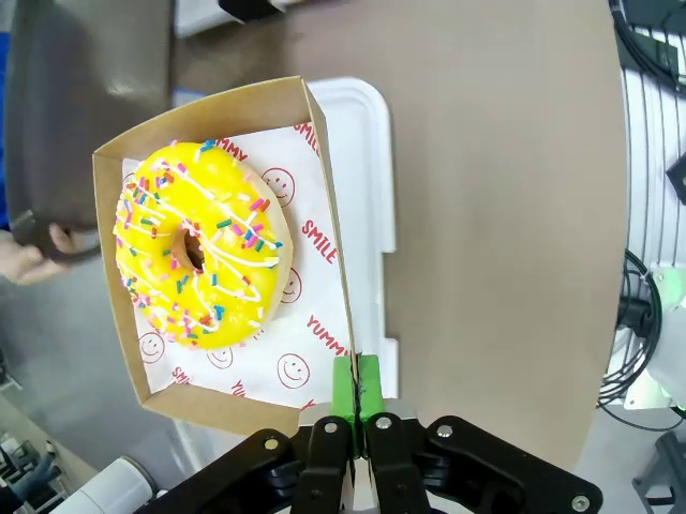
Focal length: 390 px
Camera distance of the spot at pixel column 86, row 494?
75.0 inches
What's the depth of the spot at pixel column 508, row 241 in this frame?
14.8 inches
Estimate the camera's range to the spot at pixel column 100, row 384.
88.6 inches
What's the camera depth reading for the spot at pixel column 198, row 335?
6.8 inches
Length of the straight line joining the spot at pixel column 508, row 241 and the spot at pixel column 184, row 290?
12.7 inches
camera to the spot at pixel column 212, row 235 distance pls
5.9 inches
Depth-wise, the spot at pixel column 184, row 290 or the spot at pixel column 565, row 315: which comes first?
the spot at pixel column 184, row 290
